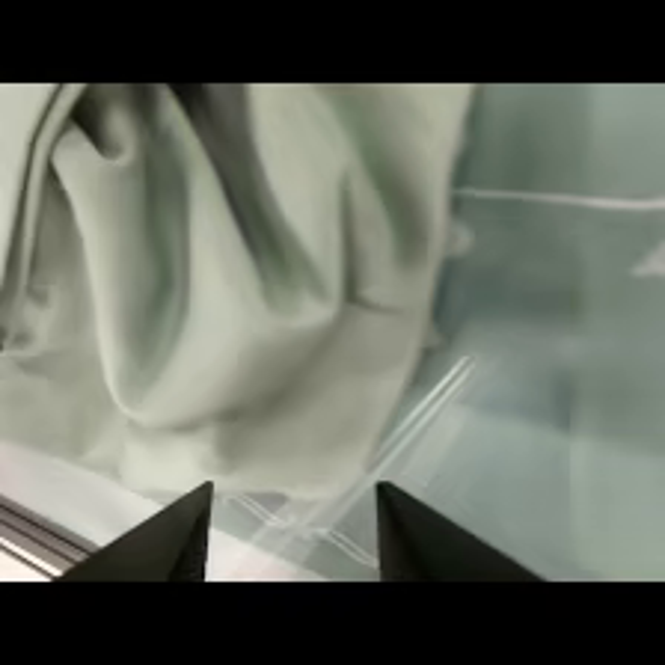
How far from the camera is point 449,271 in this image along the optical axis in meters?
0.16

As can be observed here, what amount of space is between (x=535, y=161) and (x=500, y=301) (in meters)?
0.03

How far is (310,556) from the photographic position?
24.6 cm

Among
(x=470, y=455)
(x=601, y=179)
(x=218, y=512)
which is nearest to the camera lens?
(x=601, y=179)

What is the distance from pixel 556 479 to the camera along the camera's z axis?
0.17 metres

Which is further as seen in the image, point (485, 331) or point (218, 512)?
point (218, 512)

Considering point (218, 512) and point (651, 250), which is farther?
point (218, 512)

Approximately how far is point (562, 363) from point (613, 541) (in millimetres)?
49

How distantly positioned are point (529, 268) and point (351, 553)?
12.3 cm

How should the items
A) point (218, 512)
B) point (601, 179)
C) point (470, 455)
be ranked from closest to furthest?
point (601, 179) < point (470, 455) < point (218, 512)

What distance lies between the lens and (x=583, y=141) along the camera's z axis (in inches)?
5.04

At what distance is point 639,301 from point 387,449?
82 millimetres

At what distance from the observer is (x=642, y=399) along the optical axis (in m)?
0.14

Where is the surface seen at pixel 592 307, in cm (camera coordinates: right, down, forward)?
(6.3, -1.3, 14.2)

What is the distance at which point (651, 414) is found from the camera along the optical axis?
0.14 m

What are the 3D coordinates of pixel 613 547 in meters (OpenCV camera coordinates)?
(0.079, 0.044, 0.167)

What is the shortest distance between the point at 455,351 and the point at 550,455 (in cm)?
3.4

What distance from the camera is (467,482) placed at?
0.18 m

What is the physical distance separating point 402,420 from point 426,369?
0.064 ft

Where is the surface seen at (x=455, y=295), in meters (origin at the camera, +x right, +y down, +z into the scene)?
(0.039, -0.017, 0.159)

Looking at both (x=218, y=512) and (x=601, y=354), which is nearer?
(x=601, y=354)

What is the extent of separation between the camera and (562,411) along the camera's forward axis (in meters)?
0.16

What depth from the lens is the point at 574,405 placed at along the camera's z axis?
15.5 centimetres
